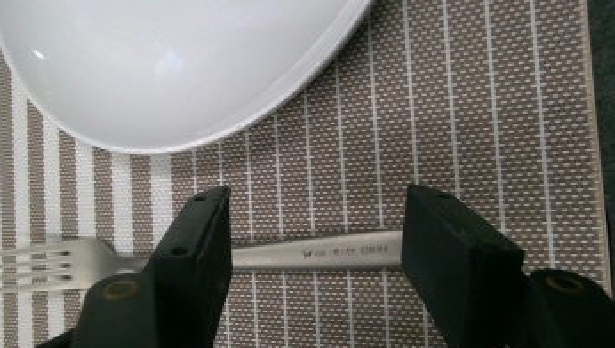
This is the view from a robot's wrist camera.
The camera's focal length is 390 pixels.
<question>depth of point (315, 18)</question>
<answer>~5.6 inches</answer>
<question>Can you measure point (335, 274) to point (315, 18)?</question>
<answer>~3.7 inches</answer>
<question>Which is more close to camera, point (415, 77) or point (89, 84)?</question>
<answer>point (415, 77)</answer>
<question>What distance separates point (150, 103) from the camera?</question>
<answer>~6.4 inches</answer>
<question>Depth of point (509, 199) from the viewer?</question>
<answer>~5.0 inches</answer>
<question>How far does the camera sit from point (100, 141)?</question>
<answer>~6.1 inches</answer>
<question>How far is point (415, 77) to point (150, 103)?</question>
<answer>~4.3 inches</answer>
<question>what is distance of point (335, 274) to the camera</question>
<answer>~5.6 inches</answer>
